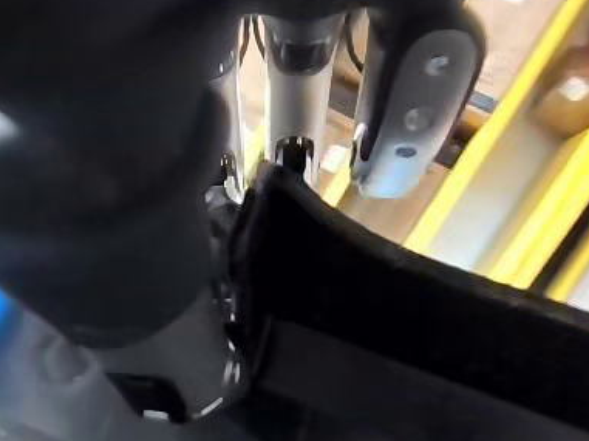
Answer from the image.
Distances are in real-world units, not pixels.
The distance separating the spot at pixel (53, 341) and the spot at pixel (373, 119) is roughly 11.6cm.
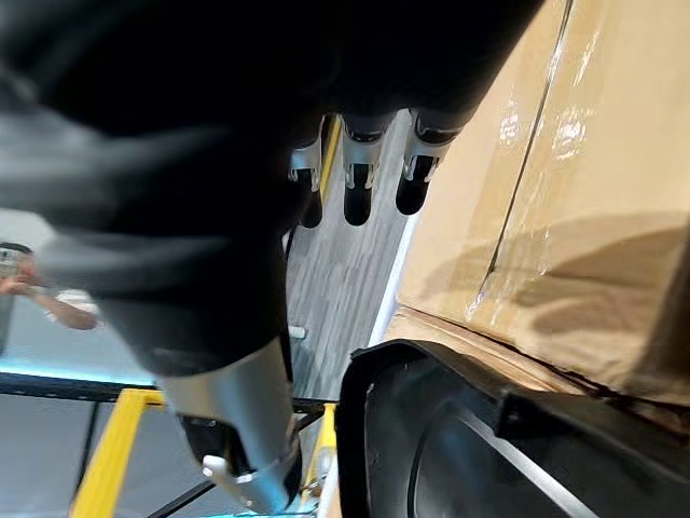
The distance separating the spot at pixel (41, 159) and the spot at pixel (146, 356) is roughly 4.6cm.
